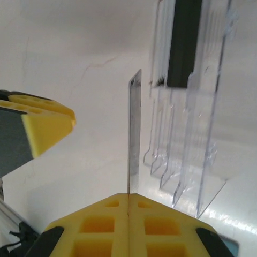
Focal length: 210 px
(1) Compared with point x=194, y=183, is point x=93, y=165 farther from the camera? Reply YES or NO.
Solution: YES.
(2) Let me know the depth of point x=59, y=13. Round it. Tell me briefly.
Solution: In this image, the depth of point x=59, y=13 is roughly 0.39 metres.
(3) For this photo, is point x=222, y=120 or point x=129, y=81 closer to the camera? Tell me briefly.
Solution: Of the two, point x=222, y=120 and point x=129, y=81, the one nearest the camera is point x=222, y=120.
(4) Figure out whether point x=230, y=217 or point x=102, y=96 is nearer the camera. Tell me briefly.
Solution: Between point x=102, y=96 and point x=230, y=217, the lens is nearest to point x=230, y=217.
